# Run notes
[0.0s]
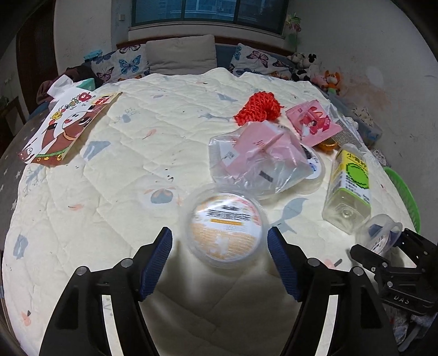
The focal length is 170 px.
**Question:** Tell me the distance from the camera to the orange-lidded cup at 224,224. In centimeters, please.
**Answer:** 12.4 centimetres.

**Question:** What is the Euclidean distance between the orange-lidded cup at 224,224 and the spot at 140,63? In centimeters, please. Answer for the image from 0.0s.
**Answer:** 157.1 centimetres.

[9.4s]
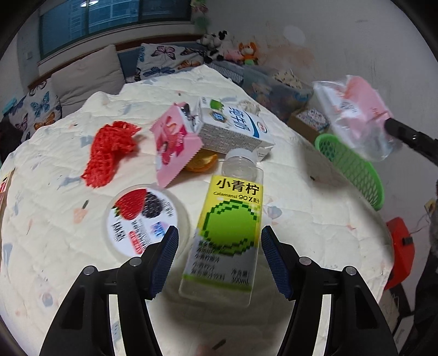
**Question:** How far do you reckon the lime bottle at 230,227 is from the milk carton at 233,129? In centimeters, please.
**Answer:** 11.5 centimetres.

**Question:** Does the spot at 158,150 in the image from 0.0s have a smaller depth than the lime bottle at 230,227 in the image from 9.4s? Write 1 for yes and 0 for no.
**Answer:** 0

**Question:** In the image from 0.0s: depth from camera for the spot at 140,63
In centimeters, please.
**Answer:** 104.5 centimetres.

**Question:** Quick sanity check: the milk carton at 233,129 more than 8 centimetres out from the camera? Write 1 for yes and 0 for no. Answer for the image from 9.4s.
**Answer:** 1

